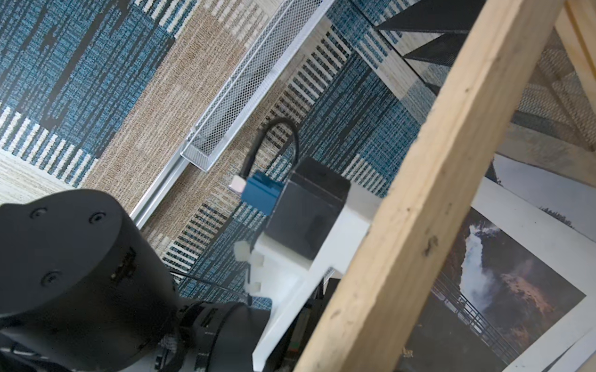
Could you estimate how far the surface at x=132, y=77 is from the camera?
61.9 cm
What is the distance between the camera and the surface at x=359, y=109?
69.2 cm
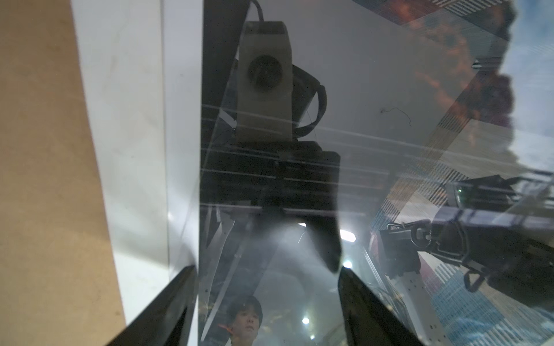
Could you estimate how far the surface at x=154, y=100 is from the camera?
6.7 cm
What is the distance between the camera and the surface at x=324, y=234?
8.8 cm
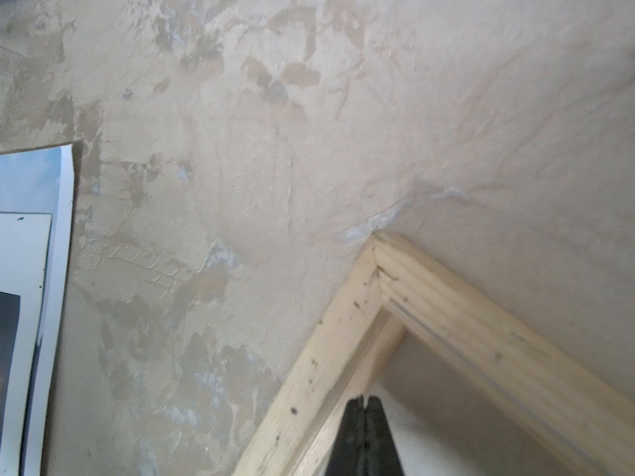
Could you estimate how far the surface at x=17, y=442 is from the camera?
23.3 cm
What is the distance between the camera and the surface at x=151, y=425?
16.9 cm
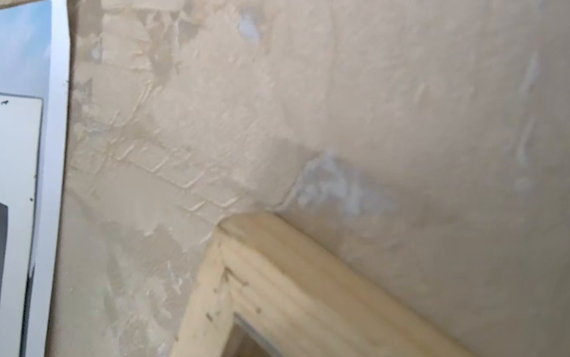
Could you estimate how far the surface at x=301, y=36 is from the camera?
10.2 cm
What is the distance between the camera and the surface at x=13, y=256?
18.9 cm
